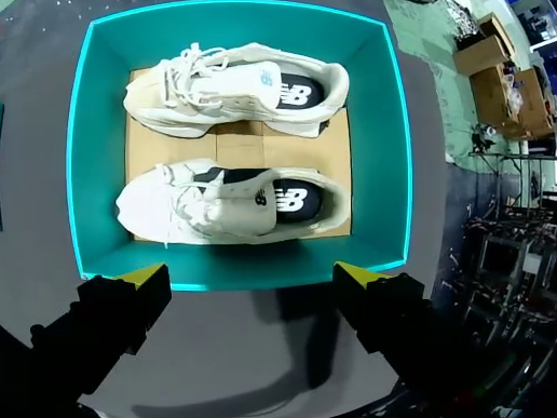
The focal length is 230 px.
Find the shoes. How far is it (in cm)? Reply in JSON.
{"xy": [225, 200], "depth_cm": 23.6}
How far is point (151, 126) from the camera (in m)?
0.28
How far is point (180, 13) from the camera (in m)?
0.20
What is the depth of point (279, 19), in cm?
22.1
